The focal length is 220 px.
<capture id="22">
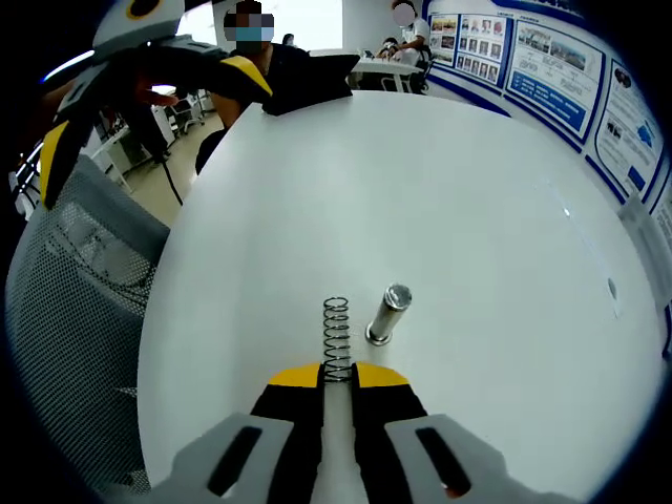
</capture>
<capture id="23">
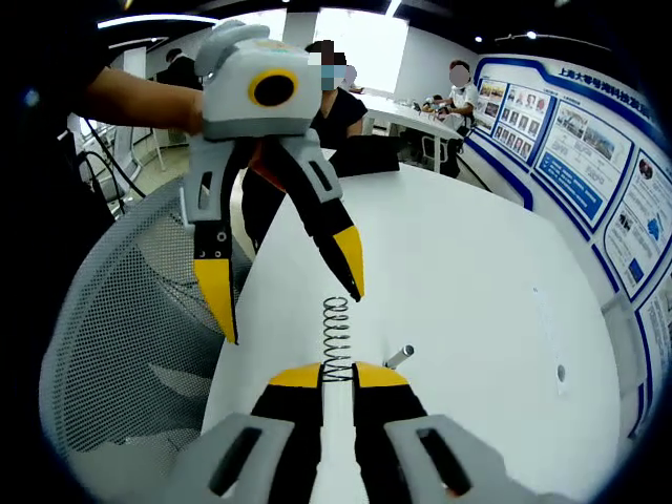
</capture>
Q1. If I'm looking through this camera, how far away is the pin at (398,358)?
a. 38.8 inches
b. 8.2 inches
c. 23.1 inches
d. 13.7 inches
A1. b

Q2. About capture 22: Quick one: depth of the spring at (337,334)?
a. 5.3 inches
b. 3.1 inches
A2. a

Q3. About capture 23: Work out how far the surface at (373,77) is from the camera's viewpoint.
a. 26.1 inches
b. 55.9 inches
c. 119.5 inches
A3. c

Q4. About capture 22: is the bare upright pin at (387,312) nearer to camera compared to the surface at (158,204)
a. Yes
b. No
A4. a

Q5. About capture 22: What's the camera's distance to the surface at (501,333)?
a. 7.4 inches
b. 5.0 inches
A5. b

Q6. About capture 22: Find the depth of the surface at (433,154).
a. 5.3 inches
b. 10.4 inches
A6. b

